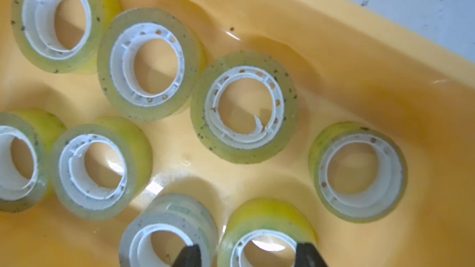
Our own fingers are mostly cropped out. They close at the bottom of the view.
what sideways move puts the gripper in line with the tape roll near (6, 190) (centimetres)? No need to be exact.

Left by 12 centimetres

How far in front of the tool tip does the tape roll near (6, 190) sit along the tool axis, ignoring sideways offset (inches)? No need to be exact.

~2 inches

